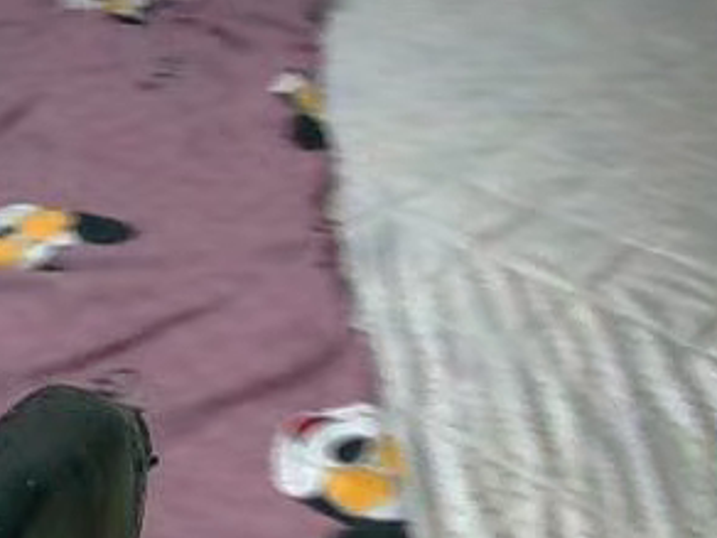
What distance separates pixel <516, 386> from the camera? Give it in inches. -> 26.1
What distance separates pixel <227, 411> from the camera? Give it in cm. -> 59.6
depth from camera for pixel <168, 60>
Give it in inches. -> 40.0
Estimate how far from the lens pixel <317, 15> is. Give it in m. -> 1.195
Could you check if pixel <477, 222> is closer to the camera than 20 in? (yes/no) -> no
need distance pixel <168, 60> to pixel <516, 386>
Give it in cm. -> 53.8
